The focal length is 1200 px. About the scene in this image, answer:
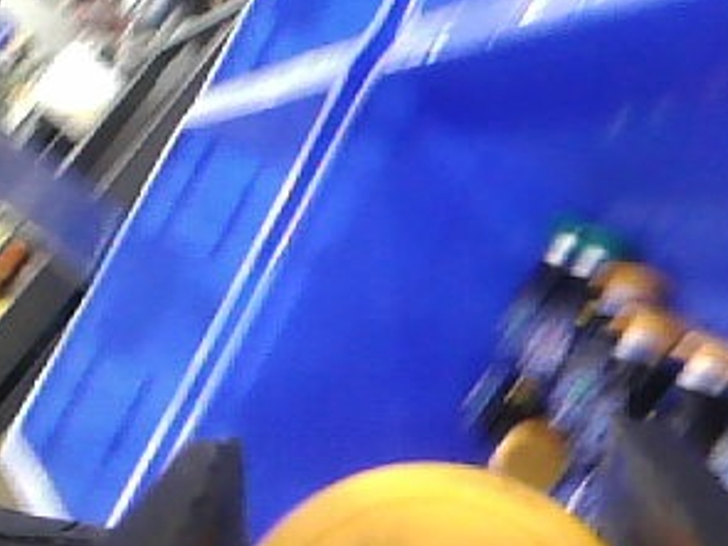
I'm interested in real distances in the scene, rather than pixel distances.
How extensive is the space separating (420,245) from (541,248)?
7.3cm

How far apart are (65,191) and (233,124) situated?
0.682 ft

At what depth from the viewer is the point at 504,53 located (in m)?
0.538

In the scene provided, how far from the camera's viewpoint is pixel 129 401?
1.061 meters

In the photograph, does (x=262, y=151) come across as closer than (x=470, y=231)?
No

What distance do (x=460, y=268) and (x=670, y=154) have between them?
0.150 meters

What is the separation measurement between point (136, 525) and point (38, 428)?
3.238ft

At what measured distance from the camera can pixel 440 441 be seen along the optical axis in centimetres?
67.6

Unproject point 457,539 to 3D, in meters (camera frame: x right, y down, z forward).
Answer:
(0.007, 0.019, 0.086)

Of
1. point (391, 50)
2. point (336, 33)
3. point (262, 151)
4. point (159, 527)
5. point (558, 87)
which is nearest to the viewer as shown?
point (159, 527)

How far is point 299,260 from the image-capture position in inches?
25.17

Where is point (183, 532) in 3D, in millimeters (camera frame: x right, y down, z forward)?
(-14, 20, 95)

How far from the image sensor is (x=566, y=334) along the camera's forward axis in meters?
0.614

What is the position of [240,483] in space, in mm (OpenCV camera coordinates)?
(-11, 19, 110)

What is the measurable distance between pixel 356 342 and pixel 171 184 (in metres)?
0.460

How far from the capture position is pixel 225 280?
1081mm

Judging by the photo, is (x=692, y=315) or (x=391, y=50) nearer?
(x=692, y=315)

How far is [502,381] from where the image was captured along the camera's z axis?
652mm

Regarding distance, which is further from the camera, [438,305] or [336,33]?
[336,33]

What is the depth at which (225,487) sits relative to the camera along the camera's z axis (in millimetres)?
105

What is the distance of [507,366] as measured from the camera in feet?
2.159

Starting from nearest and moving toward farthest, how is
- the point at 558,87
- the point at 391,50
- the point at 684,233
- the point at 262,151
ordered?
the point at 558,87
the point at 684,233
the point at 391,50
the point at 262,151

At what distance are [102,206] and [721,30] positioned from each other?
30.92 inches
